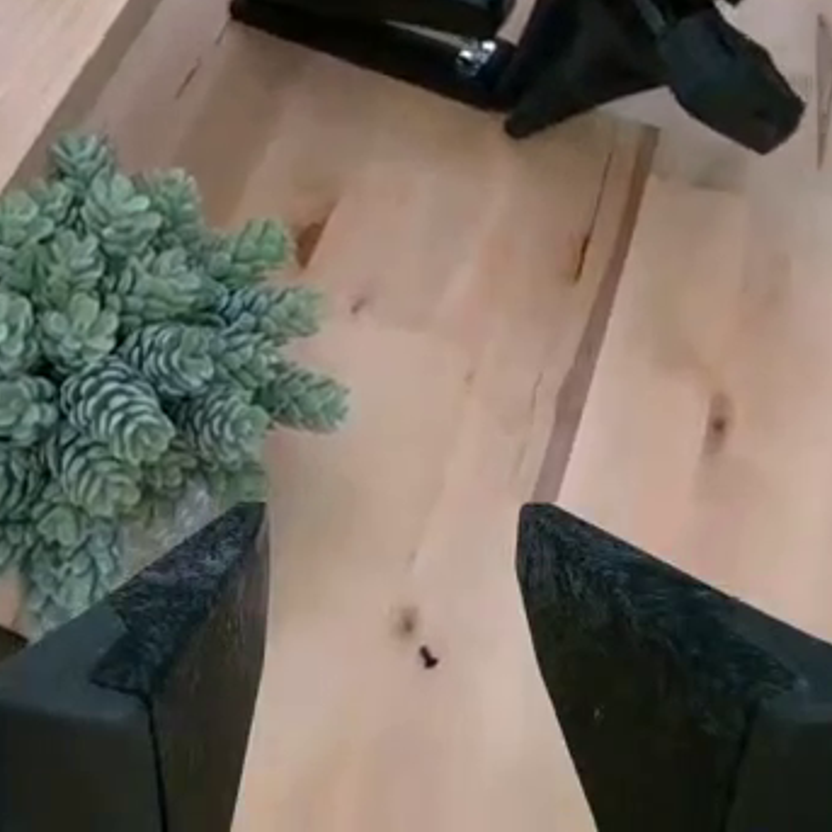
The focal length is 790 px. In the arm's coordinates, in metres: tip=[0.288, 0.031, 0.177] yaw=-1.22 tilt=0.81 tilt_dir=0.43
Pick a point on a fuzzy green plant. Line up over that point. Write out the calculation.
Fuzzy green plant: at (93, 408)
Spot straight below the gripper: (400, 690)
Offset right in the image ≈ -0.069 m
Offset up in the image ≈ 0.049 m
Image right, in the arm's axes = (cos(yaw), sin(yaw)) = (cos(-1.22), sin(-1.22)) = (0.344, -0.939)
Image up, in the arm's axes = (-sin(yaw), cos(yaw)) = (0.939, 0.344)
Move = offset right × image right + offset up × image up = -0.069 × (0.344, -0.939) + 0.049 × (0.939, 0.344) = (0.022, 0.082) m
Goal = tip + move = (0.288, 0.031) + (0.022, 0.082) = (0.310, 0.113) m
Length of the move = √(0.022² + 0.082²) = 0.085 m
Lined up before the move (within 0.02 m)? 0.085 ≥ 0.02, so no
